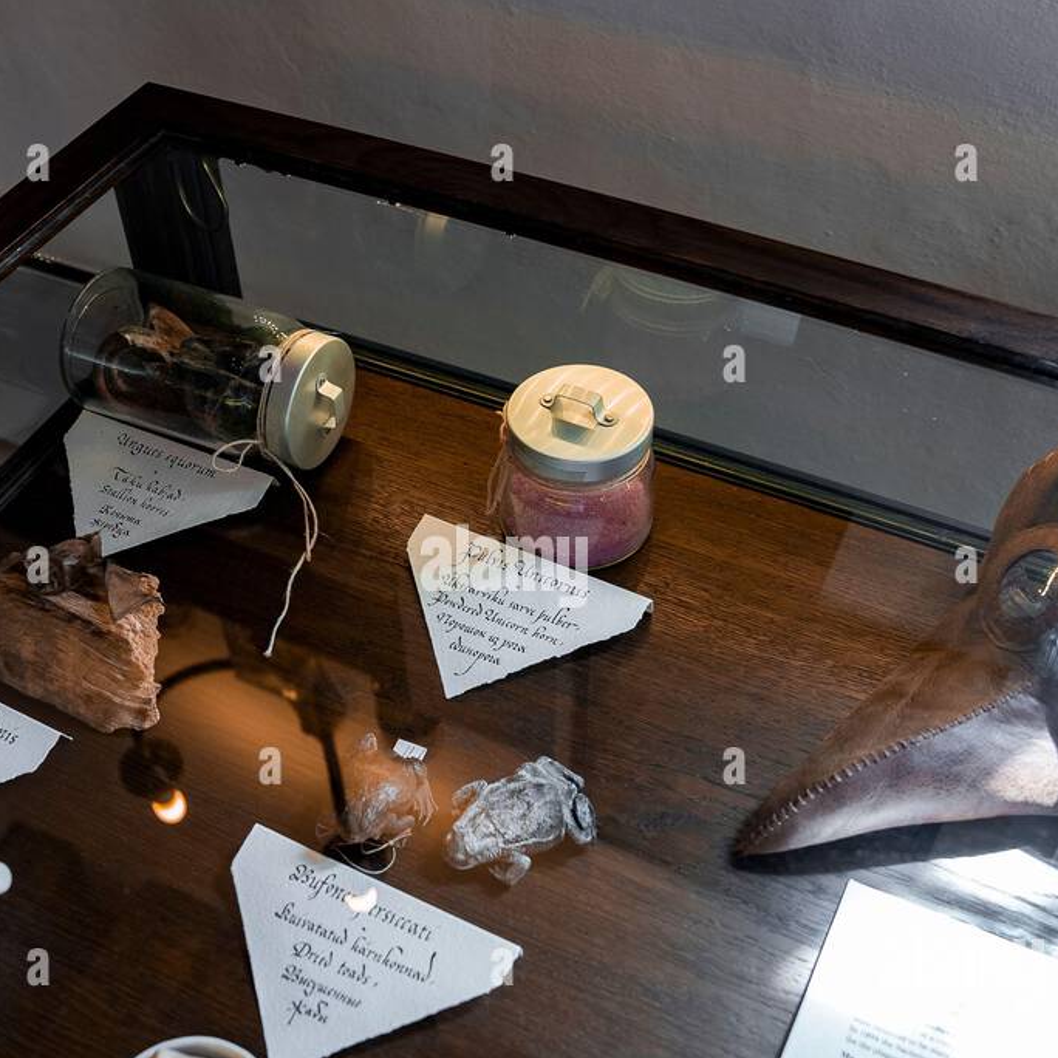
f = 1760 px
A grasp on the metal jar lid at (x=579, y=423) requires a jaw opening of about 7.5 centimeters.
The breadth of the glass cylinder jar at (x=208, y=367) is about 8.6 centimeters.
The camera's distance to the glass cylinder jar at (x=208, y=367) comes out to 99.9 centimeters.
